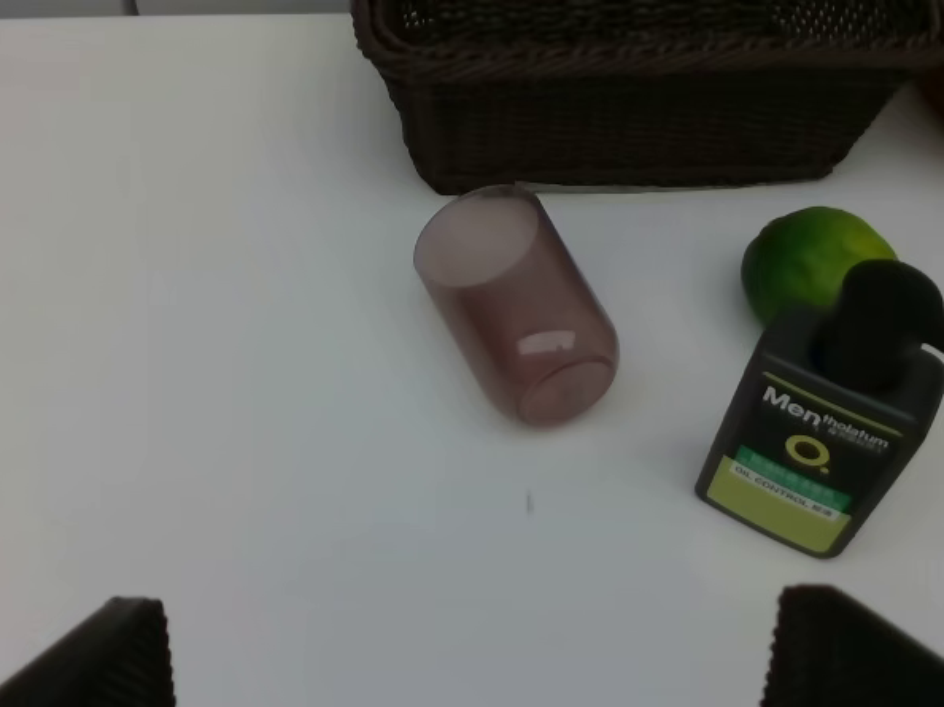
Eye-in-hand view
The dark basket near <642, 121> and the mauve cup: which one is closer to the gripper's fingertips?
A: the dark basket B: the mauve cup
B: the mauve cup
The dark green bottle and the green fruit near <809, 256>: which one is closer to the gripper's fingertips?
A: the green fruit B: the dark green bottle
B: the dark green bottle
